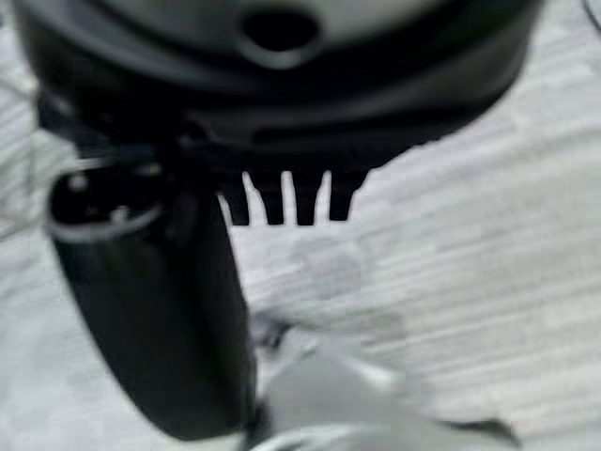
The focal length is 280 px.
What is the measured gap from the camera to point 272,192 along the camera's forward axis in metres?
0.119

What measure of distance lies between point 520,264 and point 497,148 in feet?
0.813

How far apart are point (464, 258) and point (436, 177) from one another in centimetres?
18.5

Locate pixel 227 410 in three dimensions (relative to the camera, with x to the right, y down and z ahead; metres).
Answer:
(-0.018, 0.045, 0.073)

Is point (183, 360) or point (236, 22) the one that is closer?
point (236, 22)

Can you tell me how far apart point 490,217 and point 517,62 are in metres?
0.620

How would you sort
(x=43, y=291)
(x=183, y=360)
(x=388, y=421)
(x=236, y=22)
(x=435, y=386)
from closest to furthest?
1. (x=236, y=22)
2. (x=183, y=360)
3. (x=388, y=421)
4. (x=435, y=386)
5. (x=43, y=291)

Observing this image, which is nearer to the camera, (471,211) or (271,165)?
(271,165)

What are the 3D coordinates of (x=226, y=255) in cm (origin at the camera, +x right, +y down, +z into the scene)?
(-1.8, 0.5, 6.8)

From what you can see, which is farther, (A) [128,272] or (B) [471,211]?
(B) [471,211]

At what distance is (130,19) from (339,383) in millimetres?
242

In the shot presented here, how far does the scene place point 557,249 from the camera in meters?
0.543

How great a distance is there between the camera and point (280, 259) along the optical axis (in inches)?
27.20

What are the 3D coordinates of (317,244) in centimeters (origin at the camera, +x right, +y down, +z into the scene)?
(4.3, 2.2, 66.5)

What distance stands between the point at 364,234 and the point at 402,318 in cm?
19.2

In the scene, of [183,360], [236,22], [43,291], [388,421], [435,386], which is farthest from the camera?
[43,291]

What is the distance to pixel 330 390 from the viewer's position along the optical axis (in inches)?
8.23

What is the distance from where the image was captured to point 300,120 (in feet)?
0.171

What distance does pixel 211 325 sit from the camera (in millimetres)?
63

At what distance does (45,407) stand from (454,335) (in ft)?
3.295

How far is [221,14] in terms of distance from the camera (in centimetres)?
3.9

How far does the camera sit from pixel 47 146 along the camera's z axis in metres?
0.849

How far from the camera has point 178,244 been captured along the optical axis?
0.053 m
